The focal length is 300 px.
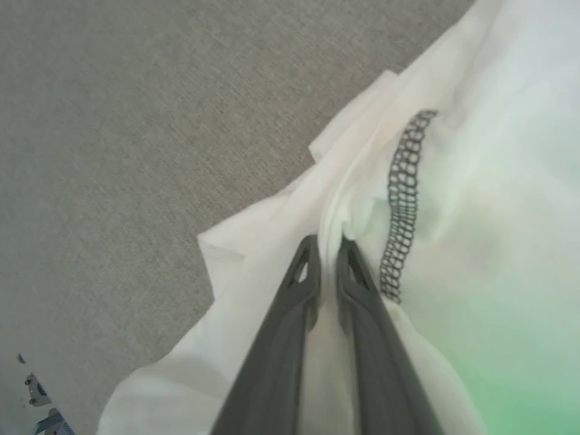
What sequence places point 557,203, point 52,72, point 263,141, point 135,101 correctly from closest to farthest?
point 557,203 → point 263,141 → point 135,101 → point 52,72

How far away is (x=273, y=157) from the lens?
0.398 ft

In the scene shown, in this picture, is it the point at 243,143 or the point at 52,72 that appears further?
the point at 52,72

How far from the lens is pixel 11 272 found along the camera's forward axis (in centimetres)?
17.6

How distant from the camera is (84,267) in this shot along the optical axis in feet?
0.50

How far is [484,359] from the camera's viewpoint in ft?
0.31

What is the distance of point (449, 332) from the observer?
0.316 feet

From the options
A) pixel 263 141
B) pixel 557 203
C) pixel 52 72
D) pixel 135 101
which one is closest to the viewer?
pixel 557 203

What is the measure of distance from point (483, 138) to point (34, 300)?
22.7cm

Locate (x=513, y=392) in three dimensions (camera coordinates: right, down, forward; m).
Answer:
(0.076, 0.060, 0.093)

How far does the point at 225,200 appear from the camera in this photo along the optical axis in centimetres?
12.7

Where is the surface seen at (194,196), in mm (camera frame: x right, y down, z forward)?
(-40, -9, 131)

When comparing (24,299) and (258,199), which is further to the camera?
(24,299)

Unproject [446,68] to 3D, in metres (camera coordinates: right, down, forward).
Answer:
(0.054, -0.051, 0.096)

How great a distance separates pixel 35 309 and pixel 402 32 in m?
0.23

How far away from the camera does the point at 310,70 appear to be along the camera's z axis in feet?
0.39

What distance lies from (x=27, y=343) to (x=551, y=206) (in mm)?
259

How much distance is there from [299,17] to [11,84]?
17.4cm

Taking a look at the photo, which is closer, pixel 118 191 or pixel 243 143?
pixel 243 143

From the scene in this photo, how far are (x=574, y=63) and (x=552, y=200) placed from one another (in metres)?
0.04

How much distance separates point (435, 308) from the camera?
96 mm

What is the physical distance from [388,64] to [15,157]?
20.4cm

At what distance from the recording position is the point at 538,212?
0.09m
